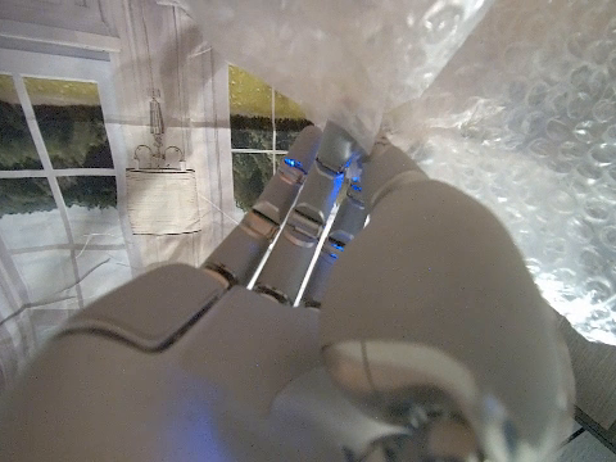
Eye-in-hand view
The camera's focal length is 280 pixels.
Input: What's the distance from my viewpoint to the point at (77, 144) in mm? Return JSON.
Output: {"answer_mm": 475}
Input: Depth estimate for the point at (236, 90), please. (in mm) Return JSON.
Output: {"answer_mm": 500}
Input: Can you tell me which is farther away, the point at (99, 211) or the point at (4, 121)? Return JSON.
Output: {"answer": "point at (99, 211)"}
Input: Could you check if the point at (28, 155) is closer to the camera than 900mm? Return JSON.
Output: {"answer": true}
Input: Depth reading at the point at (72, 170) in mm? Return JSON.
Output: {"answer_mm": 487}
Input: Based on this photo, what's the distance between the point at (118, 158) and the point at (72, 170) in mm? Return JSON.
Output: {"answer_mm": 68}
